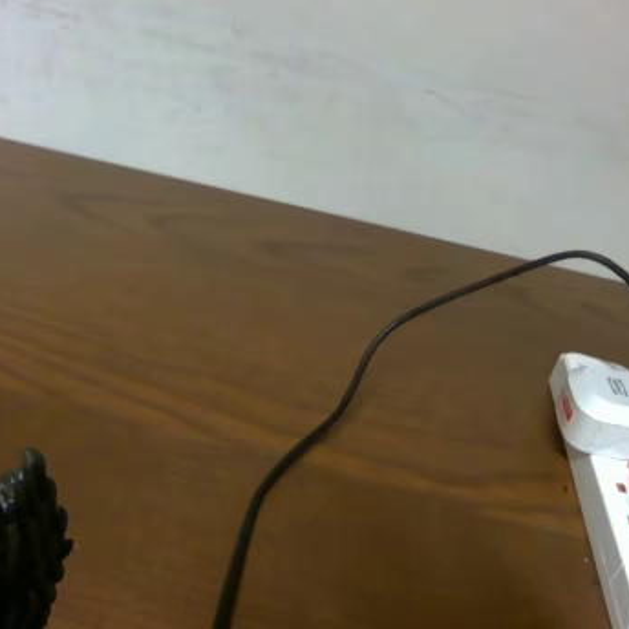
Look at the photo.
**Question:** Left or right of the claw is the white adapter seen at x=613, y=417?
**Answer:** right

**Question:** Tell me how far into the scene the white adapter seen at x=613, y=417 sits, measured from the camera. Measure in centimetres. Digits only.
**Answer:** 31.9

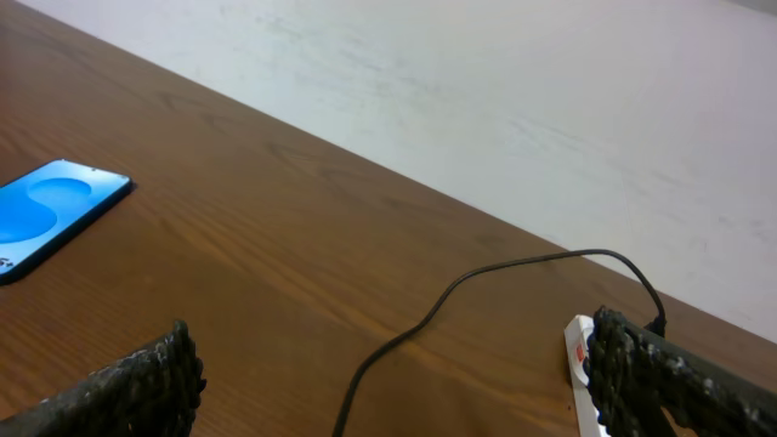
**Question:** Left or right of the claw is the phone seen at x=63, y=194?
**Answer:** left

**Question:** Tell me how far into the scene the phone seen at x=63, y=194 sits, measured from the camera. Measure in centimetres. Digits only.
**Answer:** 33.8

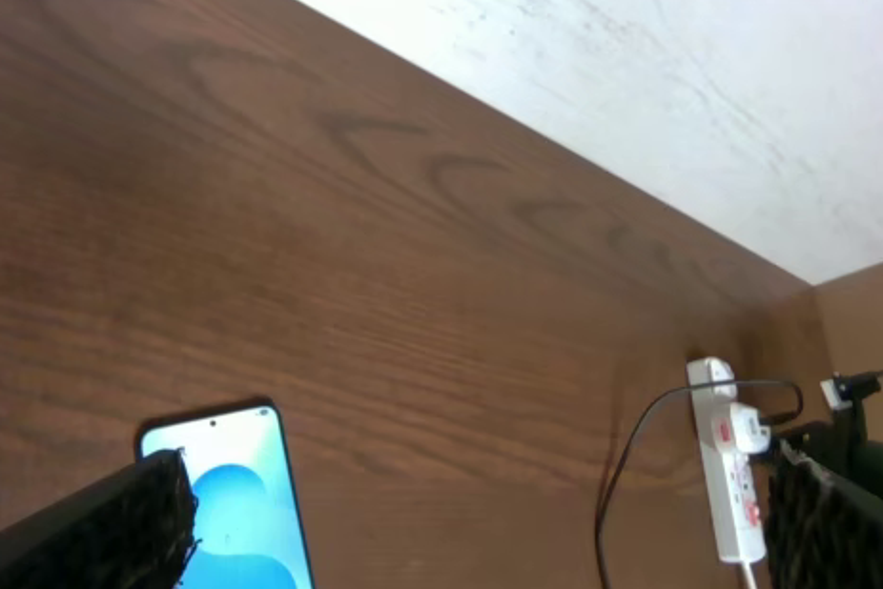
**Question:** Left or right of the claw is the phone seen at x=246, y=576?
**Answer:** left

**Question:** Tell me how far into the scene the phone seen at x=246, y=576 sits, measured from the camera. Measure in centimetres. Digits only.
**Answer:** 31.5

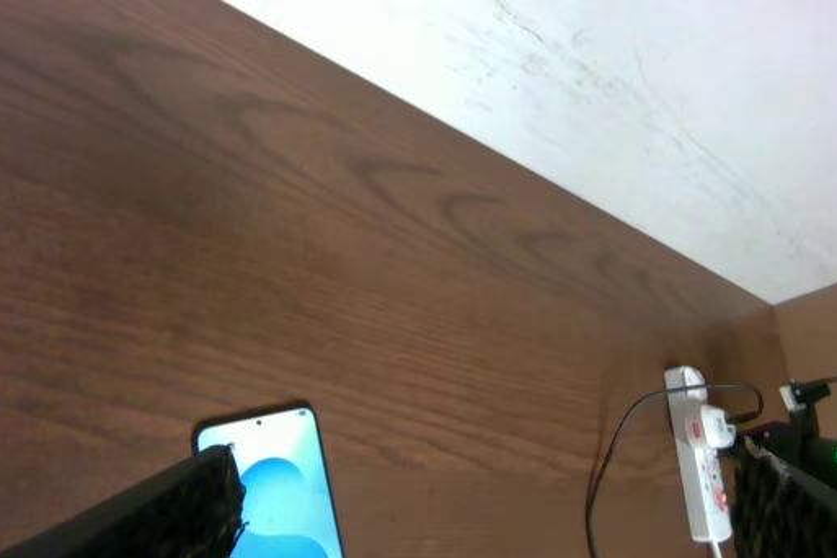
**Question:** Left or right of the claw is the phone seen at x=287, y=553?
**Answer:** left

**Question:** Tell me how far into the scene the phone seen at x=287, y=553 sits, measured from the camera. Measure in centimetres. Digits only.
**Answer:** 31.5

